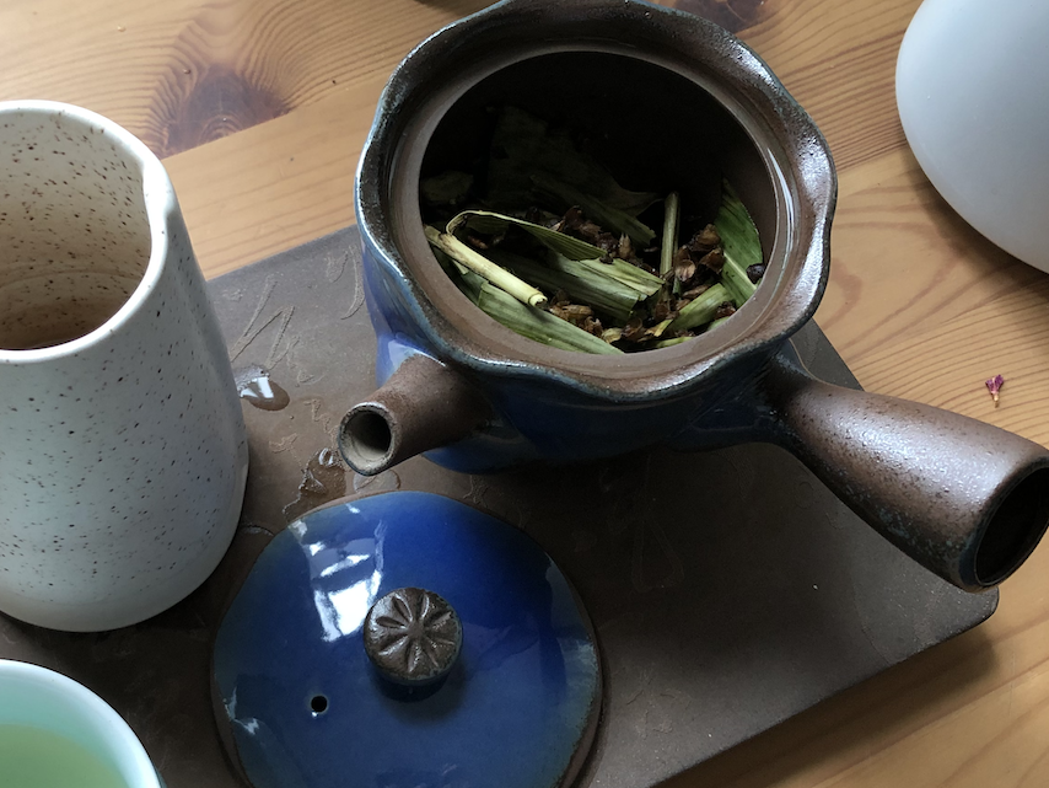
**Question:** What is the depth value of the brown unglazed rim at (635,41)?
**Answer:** The depth is 0.332 m.

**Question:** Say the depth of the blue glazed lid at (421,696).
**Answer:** Close to 0.339 m.

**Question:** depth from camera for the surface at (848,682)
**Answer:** That's 0.346 m.

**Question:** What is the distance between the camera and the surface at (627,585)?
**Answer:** I'd say 0.356 m.

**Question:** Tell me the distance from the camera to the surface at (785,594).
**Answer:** 0.355 m.

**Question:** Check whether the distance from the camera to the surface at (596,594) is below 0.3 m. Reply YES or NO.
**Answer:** NO.

